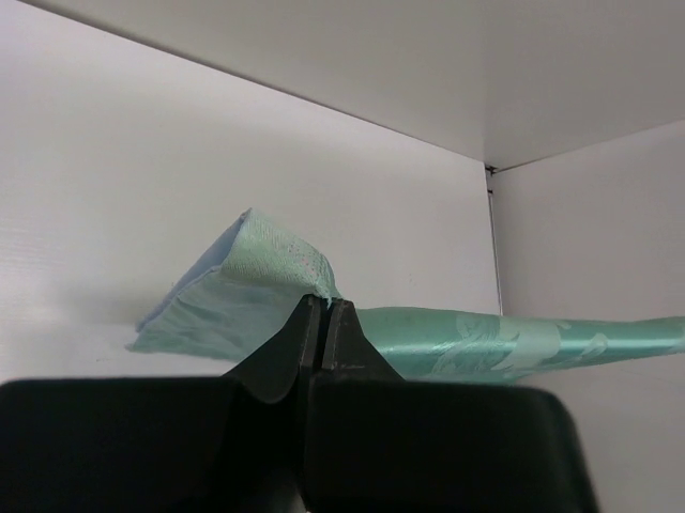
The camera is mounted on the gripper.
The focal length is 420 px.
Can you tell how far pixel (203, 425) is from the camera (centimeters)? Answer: approx. 3.7cm
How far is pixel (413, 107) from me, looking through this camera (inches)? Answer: approx. 28.2in
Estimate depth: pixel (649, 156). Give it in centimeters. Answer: approx. 82.4cm
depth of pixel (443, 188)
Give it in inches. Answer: approx. 35.6in
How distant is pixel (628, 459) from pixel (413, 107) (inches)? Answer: approx. 31.1in
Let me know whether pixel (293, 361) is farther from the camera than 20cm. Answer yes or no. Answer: no
